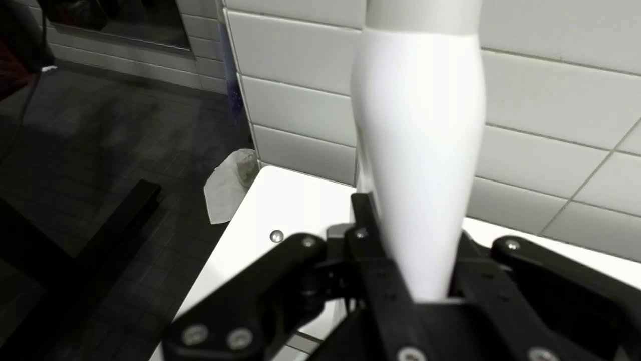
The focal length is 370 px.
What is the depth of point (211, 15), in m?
1.11
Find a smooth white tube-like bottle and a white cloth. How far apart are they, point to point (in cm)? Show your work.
Smooth white tube-like bottle: pixel (417, 73), depth ≈ 9.9 cm
White cloth: pixel (230, 181), depth ≈ 104.8 cm
Gap across the image ≈ 28.5 cm
Depth gap = 104.8 - 9.9 = 94.9 cm
Total distance = sqrt(gap across the image^2 + depth gap^2) = sqrt(28.5^2 + 94.9^2) = 99.1 cm
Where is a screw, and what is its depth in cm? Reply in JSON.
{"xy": [241, 336], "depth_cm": 8.5}
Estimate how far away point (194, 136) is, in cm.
121.3
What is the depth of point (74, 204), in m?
1.05
